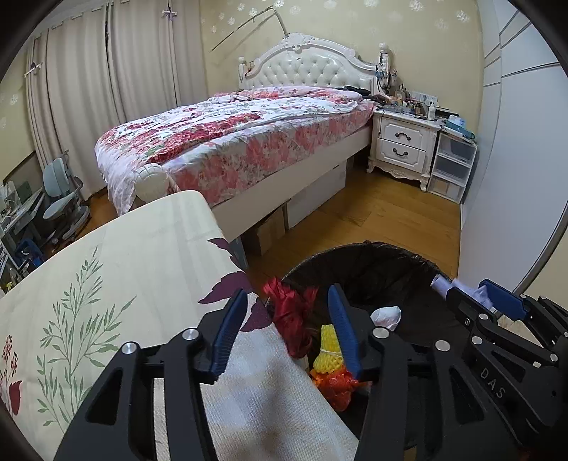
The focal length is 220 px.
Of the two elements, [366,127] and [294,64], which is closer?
[366,127]

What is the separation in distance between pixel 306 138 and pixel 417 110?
123.3 centimetres

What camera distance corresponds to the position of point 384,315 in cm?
29.7

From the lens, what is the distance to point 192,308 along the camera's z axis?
0.16m

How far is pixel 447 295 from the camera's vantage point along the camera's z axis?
127 millimetres

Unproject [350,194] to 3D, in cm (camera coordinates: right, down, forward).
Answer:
(46.2, -31.5, 148.1)

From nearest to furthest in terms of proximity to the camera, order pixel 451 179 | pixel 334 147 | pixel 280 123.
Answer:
pixel 280 123
pixel 334 147
pixel 451 179

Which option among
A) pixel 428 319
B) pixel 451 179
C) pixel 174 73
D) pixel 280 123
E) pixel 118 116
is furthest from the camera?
pixel 174 73

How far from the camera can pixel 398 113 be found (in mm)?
1312

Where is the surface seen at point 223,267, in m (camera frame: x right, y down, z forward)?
(-0.059, 0.027, 0.201)

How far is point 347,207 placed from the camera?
4.480ft

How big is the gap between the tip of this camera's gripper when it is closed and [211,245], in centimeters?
12.6

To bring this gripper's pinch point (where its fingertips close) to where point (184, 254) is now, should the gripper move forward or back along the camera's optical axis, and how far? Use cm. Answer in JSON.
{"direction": "forward", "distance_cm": 8.3}

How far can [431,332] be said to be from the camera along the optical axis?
9.48 inches

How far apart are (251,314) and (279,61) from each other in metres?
2.66

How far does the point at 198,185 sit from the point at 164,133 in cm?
34.1

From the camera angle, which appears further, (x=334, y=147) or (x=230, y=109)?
(x=334, y=147)

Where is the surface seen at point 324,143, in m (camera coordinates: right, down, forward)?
(0.204, -0.498, 1.051)

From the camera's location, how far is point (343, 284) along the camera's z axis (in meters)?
0.33

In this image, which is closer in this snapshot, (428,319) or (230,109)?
(428,319)

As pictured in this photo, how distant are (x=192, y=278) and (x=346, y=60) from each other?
226.7 centimetres

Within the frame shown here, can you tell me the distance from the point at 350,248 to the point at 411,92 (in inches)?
78.60

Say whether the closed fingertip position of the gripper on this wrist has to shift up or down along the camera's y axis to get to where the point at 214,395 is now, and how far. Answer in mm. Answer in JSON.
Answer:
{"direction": "down", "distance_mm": 70}

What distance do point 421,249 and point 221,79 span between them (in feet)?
10.94

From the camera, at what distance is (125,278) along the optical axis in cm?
18.8

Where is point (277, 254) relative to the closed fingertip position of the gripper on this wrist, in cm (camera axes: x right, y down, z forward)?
(-4.0, 4.7, 96.0)

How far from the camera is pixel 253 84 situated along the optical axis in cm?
224.1
